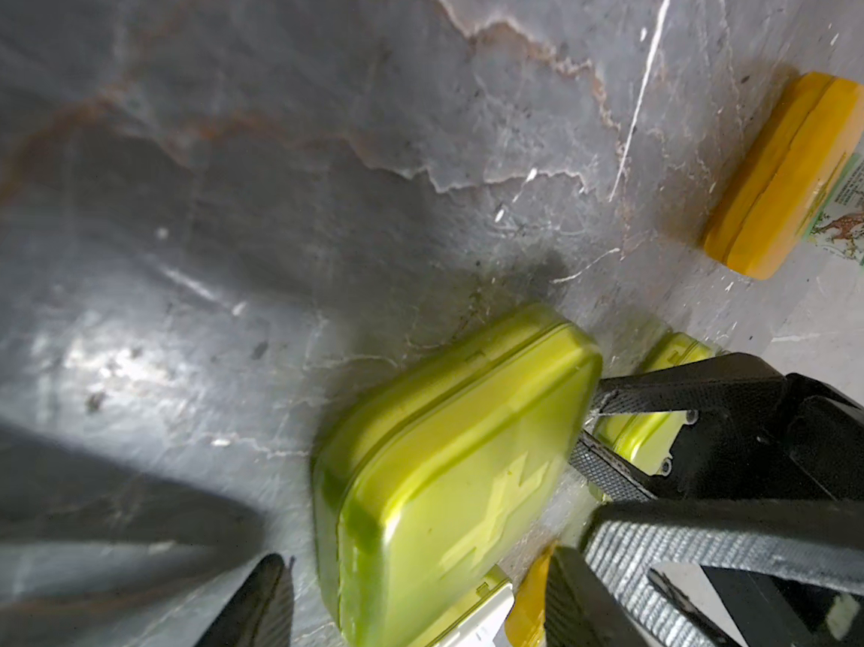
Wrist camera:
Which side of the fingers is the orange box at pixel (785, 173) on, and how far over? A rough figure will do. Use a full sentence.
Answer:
I need to move sideways to line up with the orange box at pixel (785, 173), and the move is 13 cm to the right.
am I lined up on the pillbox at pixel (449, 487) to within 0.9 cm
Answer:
no
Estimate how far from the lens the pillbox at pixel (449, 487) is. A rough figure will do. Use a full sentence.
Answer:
Looking through the camera, the pillbox at pixel (449, 487) is about 9 cm away.
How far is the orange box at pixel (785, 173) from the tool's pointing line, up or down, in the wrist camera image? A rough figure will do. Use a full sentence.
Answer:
Relative to where the jaws point in the wrist view, the orange box at pixel (785, 173) is 5 cm up.
